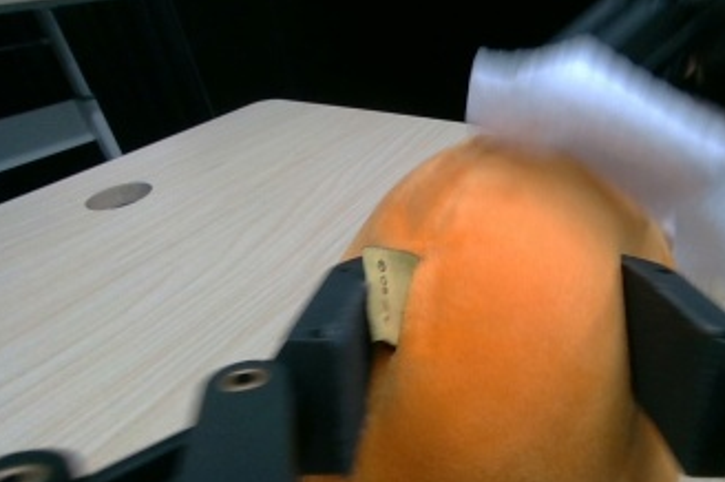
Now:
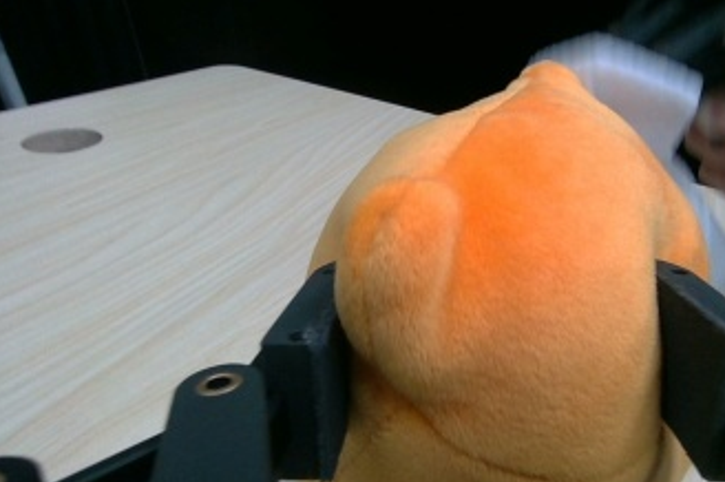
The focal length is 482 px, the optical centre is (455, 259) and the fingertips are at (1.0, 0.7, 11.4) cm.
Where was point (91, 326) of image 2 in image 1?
[127, 375]
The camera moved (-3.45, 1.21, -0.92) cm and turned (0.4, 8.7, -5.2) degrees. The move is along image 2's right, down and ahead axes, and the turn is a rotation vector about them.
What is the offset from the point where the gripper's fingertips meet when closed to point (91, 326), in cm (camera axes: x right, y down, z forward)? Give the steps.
Match in image 1: (127, 375)
Lens distortion: small
With the camera's turn undone = (127, 375) rotated by (-0.4, -8.7, 5.2) degrees = (-5, 356)
Parallax in x = -5 - 91 = -96 px
Pixels from centre = -5 - 455 = -460 px
Depth = (focal length * move right - pixels from centre * move ahead) / parallax = (482 * (-3.45) - (-460) * (-0.92)) / (-96) = (-1662.9 - 423.2) / (-96) = -2086.1 / (-96) = 21.7 cm
Right of the camera: about -16.6 cm
Down from the camera: about 3.0 cm
Offset = (right, down, depth) - fingertips = (-16.6, 3.0, 21.7) - (1.0, 0.7, 11.4) = (-17.6, 2.3, 10.3) cm
Between the fingers? no
